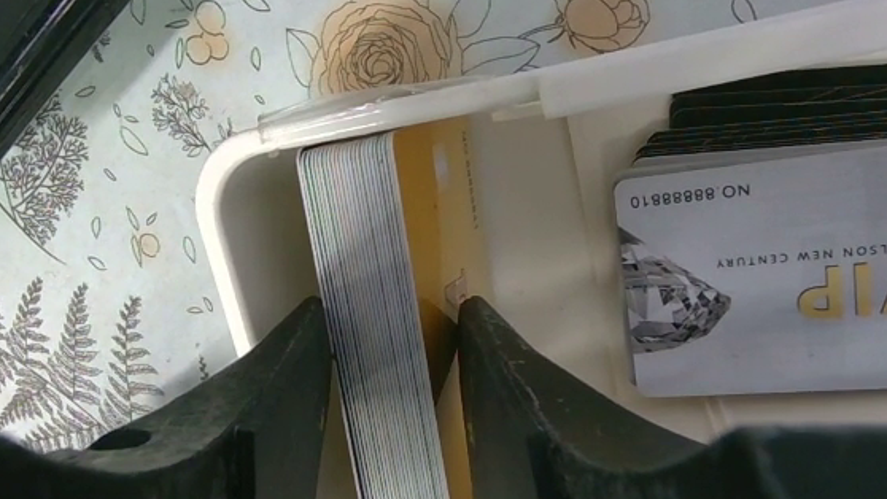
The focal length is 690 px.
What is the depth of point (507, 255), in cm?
17.9
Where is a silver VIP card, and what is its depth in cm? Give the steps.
Position in the image: (838, 270)
Edge pixels: (838, 147), (860, 388)
Size in pixels = √((860 - 838)² + (388 - 147)²) = 242 px
True size ≈ 5.4 cm
Distance = focal length × true size / size in pixels = 690 × 5.4 / 242 = 15.4 cm
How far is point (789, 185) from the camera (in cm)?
14.6
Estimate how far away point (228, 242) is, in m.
0.14
